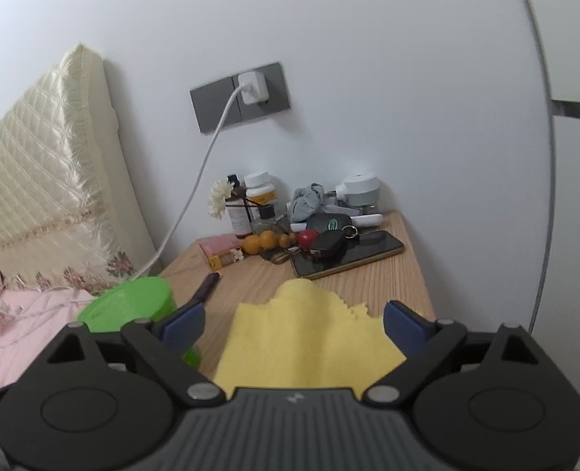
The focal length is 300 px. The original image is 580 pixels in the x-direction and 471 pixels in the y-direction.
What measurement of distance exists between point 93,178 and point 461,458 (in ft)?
1.862

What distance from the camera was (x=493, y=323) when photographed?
505 mm

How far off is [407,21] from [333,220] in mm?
320

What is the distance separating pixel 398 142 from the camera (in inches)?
16.68

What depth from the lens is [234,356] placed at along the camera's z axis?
8.65 inches

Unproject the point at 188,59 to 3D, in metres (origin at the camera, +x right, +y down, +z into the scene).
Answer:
(-0.171, -0.296, 0.432)

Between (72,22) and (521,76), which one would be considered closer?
(521,76)

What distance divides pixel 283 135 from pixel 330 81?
0.369ft

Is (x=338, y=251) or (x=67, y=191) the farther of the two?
(x=67, y=191)

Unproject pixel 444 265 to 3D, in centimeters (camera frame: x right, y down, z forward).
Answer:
(26.9, 5.2, 48.3)

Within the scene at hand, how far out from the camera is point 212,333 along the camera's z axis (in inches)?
10.98

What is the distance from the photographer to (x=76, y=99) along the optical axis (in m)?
0.400

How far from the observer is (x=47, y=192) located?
17.59 inches

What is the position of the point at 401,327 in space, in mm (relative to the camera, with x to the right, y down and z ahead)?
(42, 35, 108)

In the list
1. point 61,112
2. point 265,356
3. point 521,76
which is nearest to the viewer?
point 265,356

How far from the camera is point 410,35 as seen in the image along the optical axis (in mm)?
350

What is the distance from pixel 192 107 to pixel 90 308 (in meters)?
0.374

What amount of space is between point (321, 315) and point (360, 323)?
0.034 meters

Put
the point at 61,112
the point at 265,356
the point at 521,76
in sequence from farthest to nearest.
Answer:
the point at 61,112 → the point at 521,76 → the point at 265,356

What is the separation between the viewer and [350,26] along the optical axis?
0.365 m

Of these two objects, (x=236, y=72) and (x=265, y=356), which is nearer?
(x=265, y=356)

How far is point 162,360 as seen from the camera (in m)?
0.065

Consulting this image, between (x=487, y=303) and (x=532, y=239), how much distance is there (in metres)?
0.153
